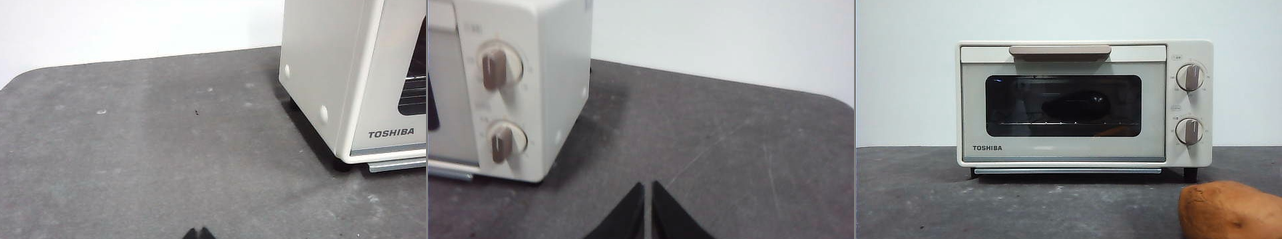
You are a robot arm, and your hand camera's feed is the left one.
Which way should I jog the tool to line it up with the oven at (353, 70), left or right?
right
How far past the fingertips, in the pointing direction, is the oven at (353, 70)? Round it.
approx. 0.17 metres
